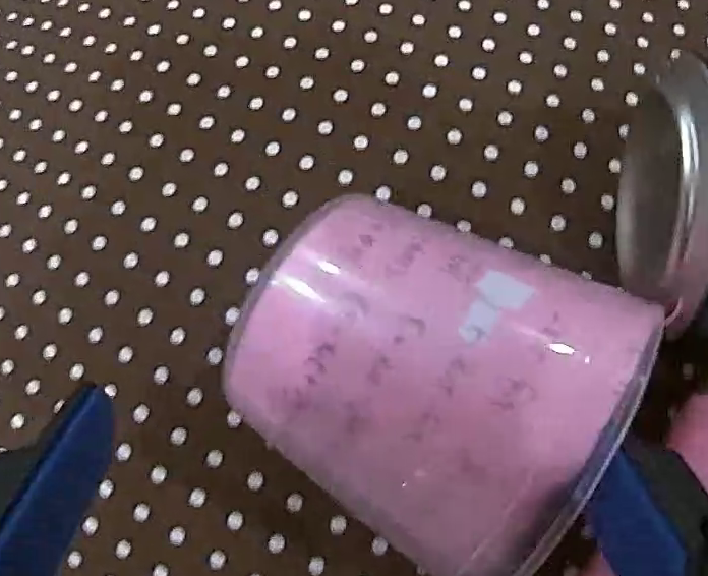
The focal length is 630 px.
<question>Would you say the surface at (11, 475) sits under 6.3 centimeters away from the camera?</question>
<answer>no</answer>
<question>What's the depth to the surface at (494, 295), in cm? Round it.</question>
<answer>~10 centimeters</answer>
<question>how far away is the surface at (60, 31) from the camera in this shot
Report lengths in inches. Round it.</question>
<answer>~8 inches</answer>
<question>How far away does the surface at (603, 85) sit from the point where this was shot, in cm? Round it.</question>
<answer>~17 centimeters</answer>
